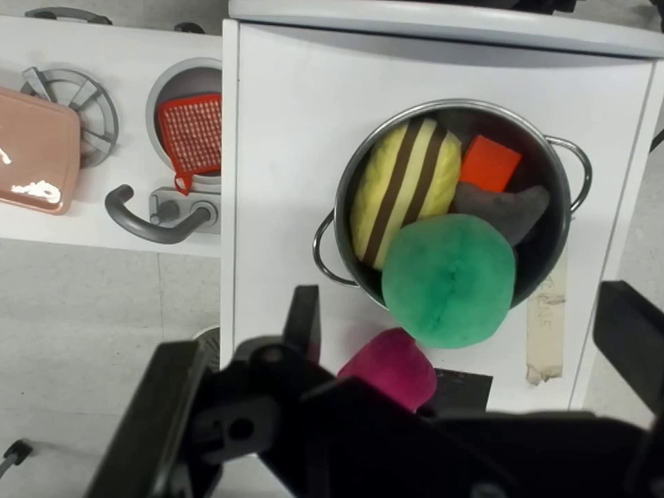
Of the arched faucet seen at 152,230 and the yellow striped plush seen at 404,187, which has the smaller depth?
The yellow striped plush.
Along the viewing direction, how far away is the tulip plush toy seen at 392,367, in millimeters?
305 millimeters.
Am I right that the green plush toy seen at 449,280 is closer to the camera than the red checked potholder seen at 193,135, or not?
Yep.
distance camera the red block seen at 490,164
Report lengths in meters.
0.284 meters.
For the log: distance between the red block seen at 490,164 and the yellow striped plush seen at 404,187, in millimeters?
58 millimeters.
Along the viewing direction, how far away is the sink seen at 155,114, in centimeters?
69.3 centimeters.
